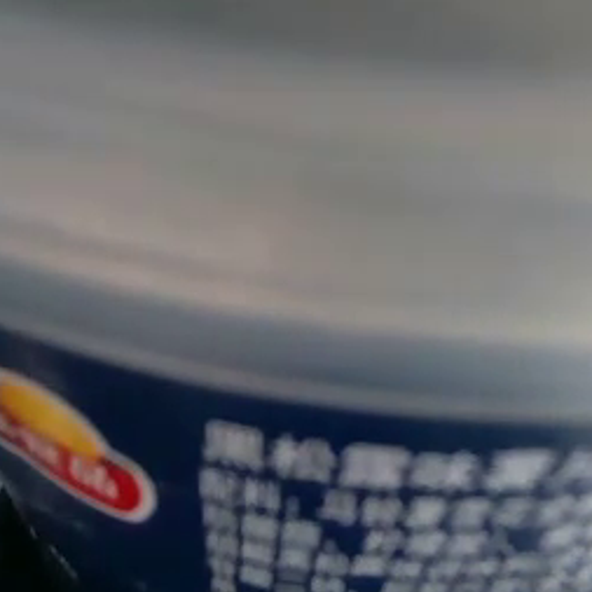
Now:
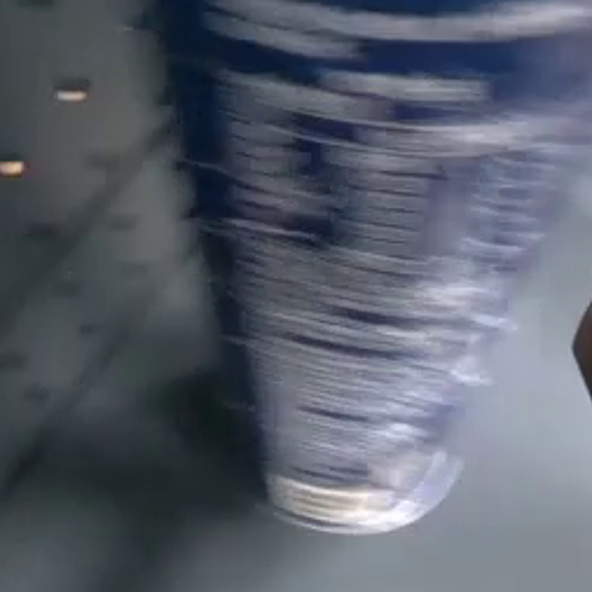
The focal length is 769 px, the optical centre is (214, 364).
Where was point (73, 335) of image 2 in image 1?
out of view
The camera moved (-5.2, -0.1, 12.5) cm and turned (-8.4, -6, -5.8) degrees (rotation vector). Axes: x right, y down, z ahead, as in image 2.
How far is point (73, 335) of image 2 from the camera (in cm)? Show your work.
In image 1: out of view, so can't triangulate
Estimated depth ≈ 22.0 cm
